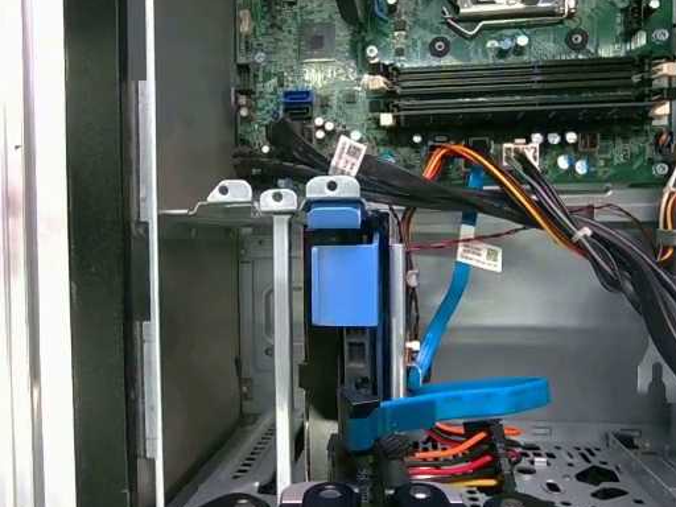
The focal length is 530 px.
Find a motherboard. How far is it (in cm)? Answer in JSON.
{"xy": [407, 44], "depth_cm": 30.2}
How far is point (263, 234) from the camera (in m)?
0.329
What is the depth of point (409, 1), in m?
0.302
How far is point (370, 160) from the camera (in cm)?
23.9
